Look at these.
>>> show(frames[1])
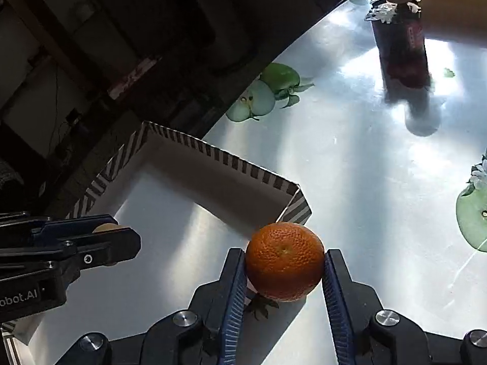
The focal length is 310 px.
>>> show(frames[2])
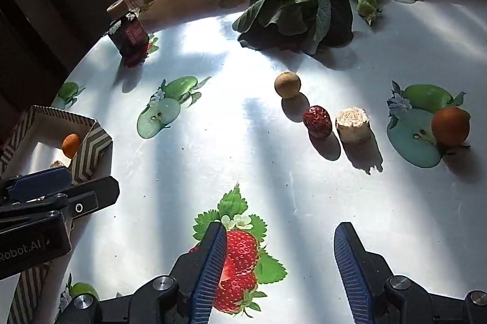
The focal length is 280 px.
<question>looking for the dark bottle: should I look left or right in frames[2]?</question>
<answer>left</answer>
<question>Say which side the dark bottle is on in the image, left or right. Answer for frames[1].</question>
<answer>right</answer>
